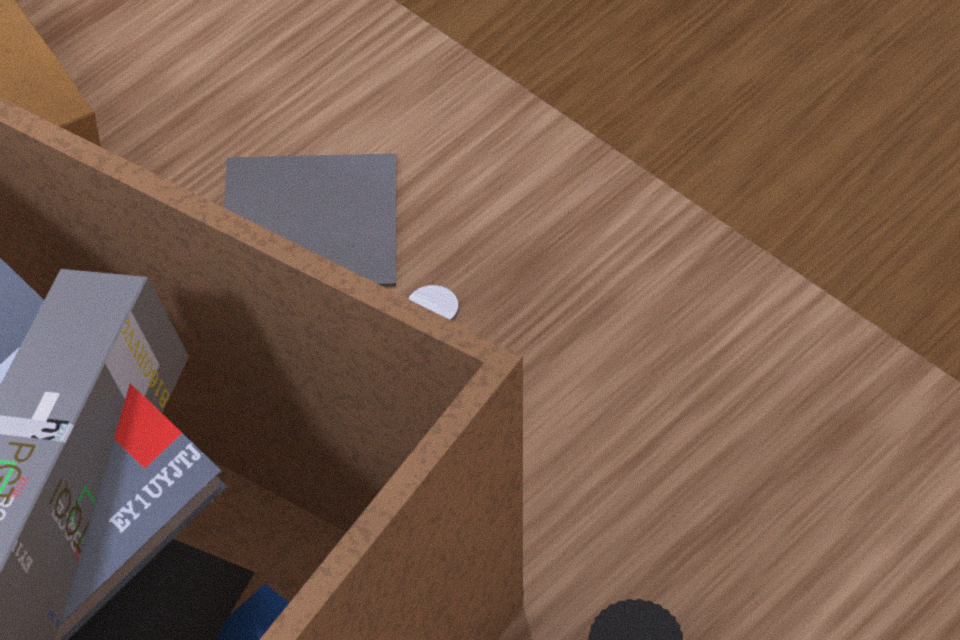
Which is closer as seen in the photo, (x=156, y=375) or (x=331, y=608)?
(x=331, y=608)

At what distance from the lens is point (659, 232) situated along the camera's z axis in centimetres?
127.7

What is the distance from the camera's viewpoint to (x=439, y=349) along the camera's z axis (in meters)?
1.025

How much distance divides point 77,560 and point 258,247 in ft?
0.463

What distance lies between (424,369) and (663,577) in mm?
176

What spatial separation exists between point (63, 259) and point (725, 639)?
12.57 inches

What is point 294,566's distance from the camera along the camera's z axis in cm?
115.8

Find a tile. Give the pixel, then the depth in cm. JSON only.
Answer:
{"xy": [323, 206], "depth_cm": 128.7}

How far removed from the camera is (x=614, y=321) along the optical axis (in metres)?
1.244

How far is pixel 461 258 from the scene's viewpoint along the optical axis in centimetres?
126.8

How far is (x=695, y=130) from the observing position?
2.451 m

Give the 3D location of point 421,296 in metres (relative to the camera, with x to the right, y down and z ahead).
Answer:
(-0.027, -0.011, 1.252)

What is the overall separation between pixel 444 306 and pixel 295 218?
8.9cm

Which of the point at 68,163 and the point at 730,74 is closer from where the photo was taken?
the point at 68,163

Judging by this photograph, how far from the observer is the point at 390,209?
50.59 inches

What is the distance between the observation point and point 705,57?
8.229ft

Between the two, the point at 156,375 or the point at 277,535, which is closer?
the point at 156,375

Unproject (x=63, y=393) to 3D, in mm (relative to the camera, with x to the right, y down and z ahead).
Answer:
(-153, 27, 1000)
